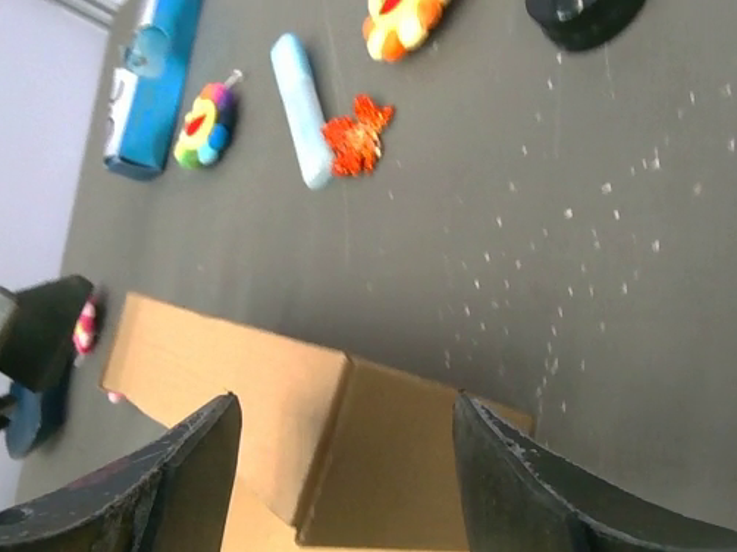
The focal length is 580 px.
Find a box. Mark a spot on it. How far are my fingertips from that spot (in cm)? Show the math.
Where the fingertips would meet: pixel (346, 406), depth ≈ 14.9 cm
Box: pixel (347, 436), depth ≈ 15.3 cm
Ahead = object depth − fingertip depth = 15.3 − 14.9 = 0.4 cm
Right of the fingertips ≈ 0.0 cm
Down from the fingertips ≈ 0.9 cm
Distance = √(ahead² + right² + down²) = √(0.4² + 0.0² + 0.9²) = 1.0 cm
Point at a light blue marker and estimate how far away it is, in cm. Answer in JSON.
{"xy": [288, 55], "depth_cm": 36.3}
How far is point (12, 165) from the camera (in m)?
0.746
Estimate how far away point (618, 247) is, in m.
0.198
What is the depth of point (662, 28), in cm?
20.1
